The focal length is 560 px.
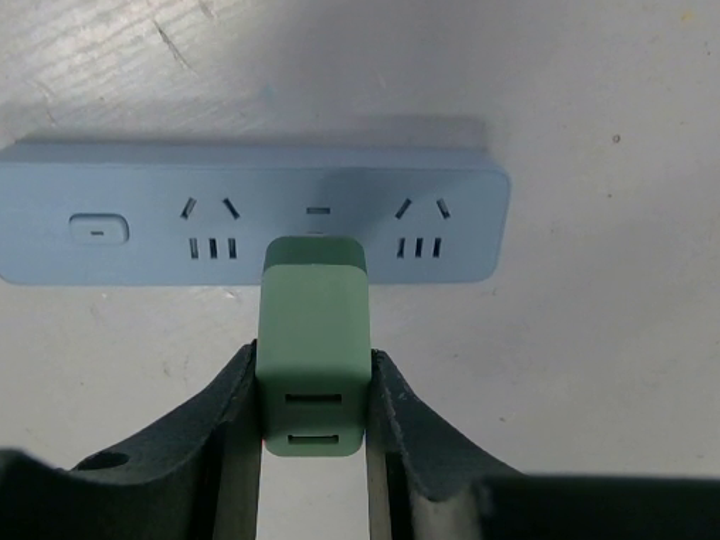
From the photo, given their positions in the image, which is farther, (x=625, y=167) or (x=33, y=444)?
(x=33, y=444)

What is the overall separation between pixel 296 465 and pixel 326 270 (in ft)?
0.220

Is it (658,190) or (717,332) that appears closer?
(658,190)

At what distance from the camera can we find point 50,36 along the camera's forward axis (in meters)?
0.173

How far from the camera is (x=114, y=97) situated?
0.603ft

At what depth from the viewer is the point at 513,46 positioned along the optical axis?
0.191m

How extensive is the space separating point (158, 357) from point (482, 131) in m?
0.162

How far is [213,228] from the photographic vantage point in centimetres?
18.1

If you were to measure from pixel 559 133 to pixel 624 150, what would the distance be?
28 mm

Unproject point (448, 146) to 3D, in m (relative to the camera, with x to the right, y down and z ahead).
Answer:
(0.032, -0.045, 0.205)

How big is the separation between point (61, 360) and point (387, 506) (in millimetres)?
240

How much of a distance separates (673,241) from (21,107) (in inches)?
9.96

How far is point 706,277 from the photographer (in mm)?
246

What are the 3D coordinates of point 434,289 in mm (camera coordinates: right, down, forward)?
(31, 9, 234)

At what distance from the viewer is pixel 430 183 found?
18.2cm

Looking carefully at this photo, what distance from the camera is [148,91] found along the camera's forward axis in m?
0.184

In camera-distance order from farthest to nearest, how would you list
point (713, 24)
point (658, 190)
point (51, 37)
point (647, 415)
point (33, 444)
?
point (647, 415) → point (33, 444) → point (658, 190) → point (713, 24) → point (51, 37)

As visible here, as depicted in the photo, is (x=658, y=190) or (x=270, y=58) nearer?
(x=270, y=58)

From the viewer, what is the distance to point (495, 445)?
28.5 cm

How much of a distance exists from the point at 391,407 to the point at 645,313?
19.3cm

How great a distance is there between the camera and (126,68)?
180 mm

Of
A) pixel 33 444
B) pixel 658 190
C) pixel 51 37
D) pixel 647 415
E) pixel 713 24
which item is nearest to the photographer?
pixel 51 37

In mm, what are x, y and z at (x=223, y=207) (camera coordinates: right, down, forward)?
(-44, -20, 178)
